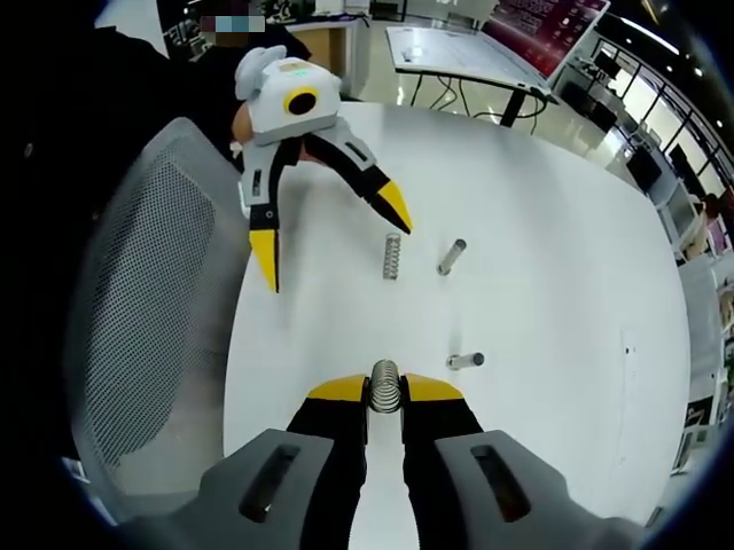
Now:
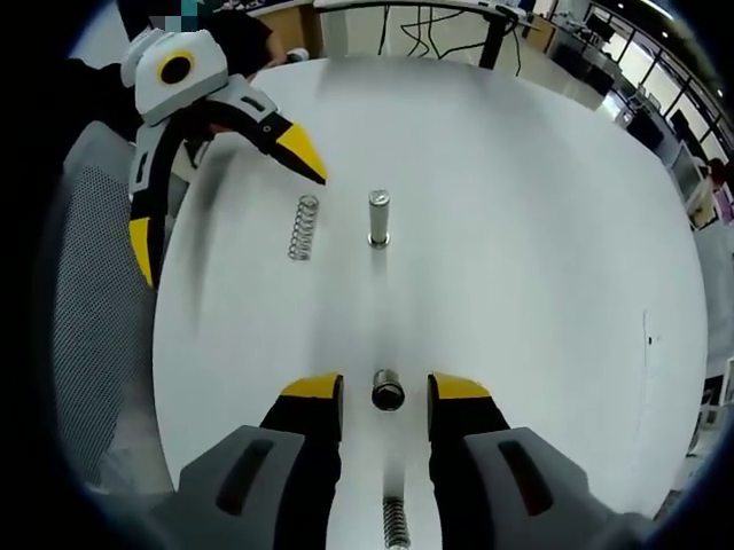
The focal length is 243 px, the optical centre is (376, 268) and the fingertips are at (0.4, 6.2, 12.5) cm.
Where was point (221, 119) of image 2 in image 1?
[321, 154]
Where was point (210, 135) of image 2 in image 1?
[296, 161]
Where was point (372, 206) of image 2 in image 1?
[454, 250]
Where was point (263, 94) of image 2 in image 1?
[363, 144]
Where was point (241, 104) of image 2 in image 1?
[346, 149]
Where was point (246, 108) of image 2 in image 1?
[350, 154]
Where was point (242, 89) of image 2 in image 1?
[345, 134]
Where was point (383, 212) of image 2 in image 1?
[458, 253]
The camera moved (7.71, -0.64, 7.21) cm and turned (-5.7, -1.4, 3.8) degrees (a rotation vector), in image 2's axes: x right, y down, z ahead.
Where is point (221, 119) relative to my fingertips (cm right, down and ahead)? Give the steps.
In image 1: (321, 154)
Lens distortion: too large to triangulate
Depth by eye ≈ 13.7 cm
Right of the camera ≈ -12.4 cm
Down from the camera ≈ -12.0 cm
Offset = (right, down, depth) - fingertips = (-12.4, -12.0, 13.7) - (0.4, 6.2, 12.5) = (-12.8, -18.2, 1.2) cm
Between the fingers? no
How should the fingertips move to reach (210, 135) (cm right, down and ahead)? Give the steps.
In image 1: (296, 161)
Lens distortion: too large to triangulate
Depth by eye ≈ 17.2 cm
Right of the camera ≈ -16.6 cm
Down from the camera ≈ -13.3 cm
Offset = (right, down, depth) - fingertips = (-16.6, -13.3, 17.2) - (0.4, 6.2, 12.5) = (-17.0, -19.5, 4.7) cm
Between the fingers? no
